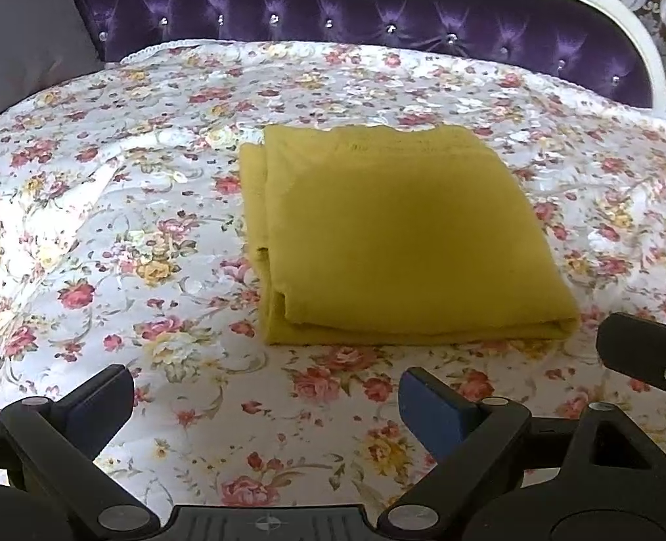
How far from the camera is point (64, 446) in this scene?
2.84 inches

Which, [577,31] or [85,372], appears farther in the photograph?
[577,31]

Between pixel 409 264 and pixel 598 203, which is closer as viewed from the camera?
pixel 409 264

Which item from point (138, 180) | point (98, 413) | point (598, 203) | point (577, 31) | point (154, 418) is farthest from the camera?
point (577, 31)

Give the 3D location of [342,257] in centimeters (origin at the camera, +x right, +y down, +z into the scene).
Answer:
(0.6, -0.8, 30.1)

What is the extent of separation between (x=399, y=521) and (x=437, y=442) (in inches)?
2.37

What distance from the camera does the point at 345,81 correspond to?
594 millimetres

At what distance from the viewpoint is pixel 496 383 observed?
257 mm

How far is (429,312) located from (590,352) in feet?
0.36

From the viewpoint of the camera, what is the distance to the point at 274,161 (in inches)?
14.70

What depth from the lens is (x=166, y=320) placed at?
0.923ft

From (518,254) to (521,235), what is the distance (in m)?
0.02

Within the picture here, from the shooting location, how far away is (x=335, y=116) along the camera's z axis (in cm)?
50.7

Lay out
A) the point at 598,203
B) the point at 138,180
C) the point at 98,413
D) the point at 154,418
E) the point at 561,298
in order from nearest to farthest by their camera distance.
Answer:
the point at 98,413 → the point at 154,418 → the point at 561,298 → the point at 138,180 → the point at 598,203

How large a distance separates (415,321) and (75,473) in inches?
8.96

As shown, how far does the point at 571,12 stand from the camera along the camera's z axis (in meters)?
0.62

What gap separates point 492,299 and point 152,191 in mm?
271

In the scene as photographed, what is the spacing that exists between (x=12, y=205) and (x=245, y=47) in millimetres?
424

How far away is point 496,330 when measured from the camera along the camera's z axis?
0.28m

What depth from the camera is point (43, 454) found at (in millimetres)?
69

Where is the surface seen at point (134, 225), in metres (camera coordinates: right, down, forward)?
(-0.146, -0.033, 0.339)

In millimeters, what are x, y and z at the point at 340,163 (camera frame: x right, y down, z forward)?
(7, -83, 378)

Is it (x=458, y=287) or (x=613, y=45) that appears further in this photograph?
(x=613, y=45)
